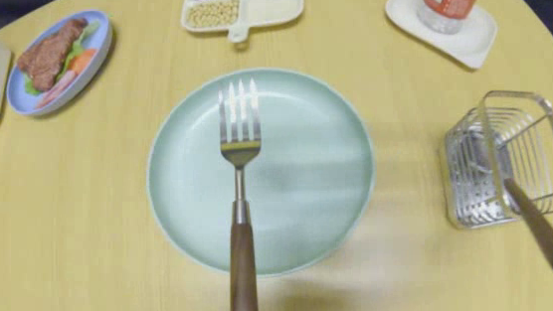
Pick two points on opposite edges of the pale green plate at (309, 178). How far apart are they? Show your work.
Actual size ≈ 19.9 cm
Edge pixels: (149, 155), (372, 187)
Size in the image = √((372 − 149)² + (187 − 155)²) = 225 px
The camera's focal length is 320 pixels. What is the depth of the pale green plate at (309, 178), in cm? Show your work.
Distance from the camera = focal length × actual size ÷ size in the image = 320 × 19.9 ÷ 225 = 28.3 cm
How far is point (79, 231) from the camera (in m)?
0.30
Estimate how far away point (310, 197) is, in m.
0.27
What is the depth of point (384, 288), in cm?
24.3
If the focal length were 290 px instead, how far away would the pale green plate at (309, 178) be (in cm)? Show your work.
Distance from the camera = focal length × actual size ÷ size in the image = 290 × 19.9 ÷ 225 = 25.6 cm
